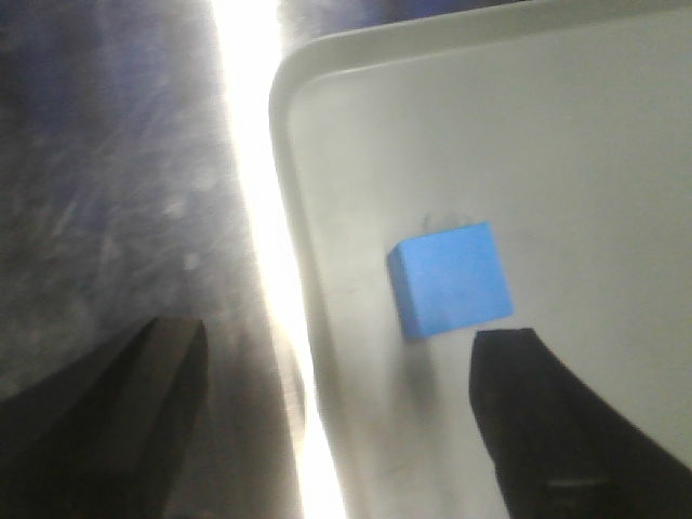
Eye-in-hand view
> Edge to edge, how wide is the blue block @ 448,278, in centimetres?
4.1 centimetres
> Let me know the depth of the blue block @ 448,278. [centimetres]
18.9 centimetres
